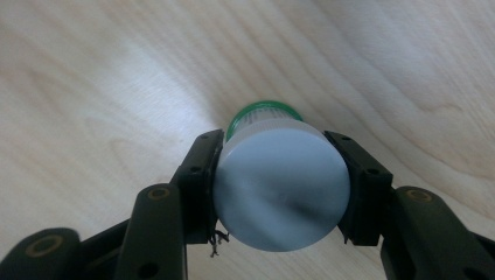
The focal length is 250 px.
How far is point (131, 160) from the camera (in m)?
0.129
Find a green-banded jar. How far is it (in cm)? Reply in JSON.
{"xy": [280, 187], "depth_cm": 7.6}
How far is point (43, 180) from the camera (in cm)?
13.2
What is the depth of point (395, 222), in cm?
6.9
